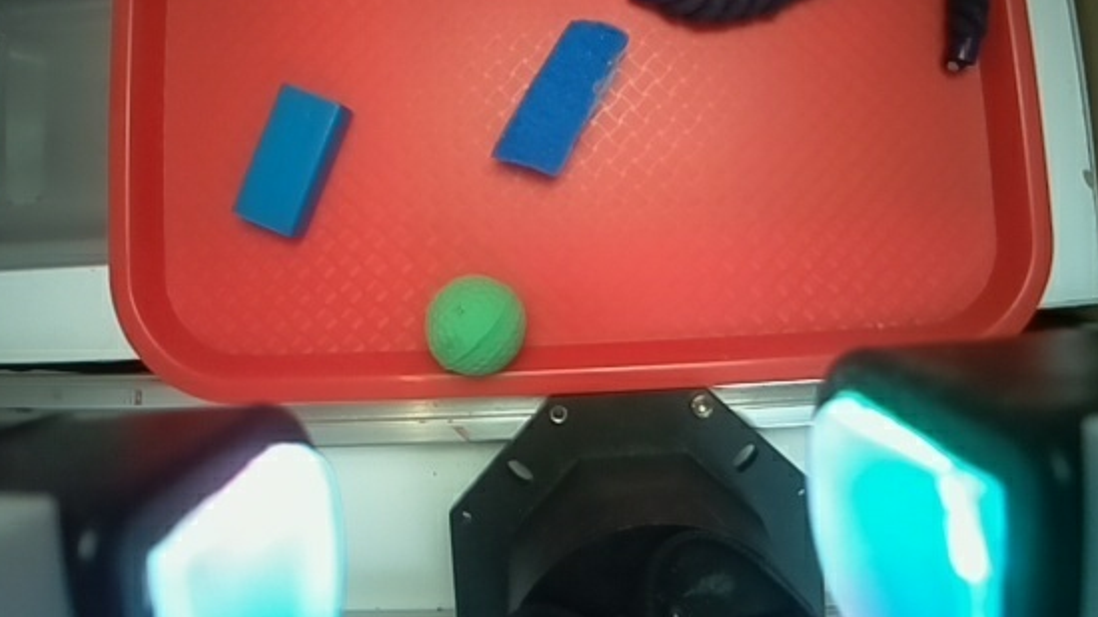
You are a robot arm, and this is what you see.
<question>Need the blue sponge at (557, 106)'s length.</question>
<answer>It's about 7.0 cm long.</answer>
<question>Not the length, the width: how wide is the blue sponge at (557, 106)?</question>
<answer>That'd be about 2.8 cm.</answer>
